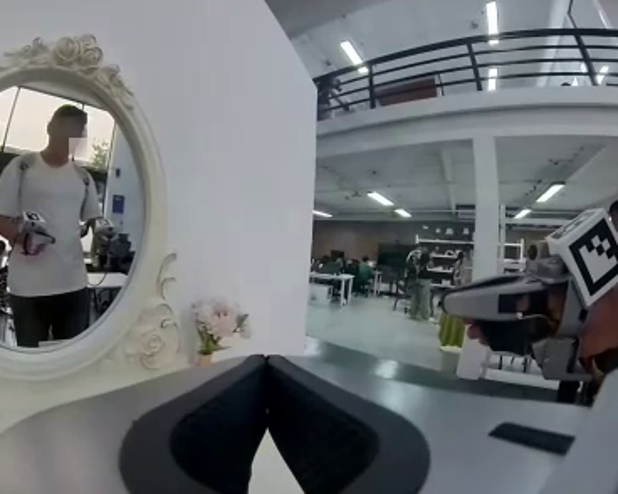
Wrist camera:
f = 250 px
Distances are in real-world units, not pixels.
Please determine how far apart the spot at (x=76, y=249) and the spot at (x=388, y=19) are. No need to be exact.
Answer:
439cm
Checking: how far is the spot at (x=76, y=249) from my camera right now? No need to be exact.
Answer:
39cm
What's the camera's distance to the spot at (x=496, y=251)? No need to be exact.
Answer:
220cm
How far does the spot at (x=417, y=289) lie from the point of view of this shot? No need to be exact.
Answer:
469cm
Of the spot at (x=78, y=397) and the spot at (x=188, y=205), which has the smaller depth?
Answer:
the spot at (x=78, y=397)
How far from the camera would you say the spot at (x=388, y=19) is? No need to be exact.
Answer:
282cm
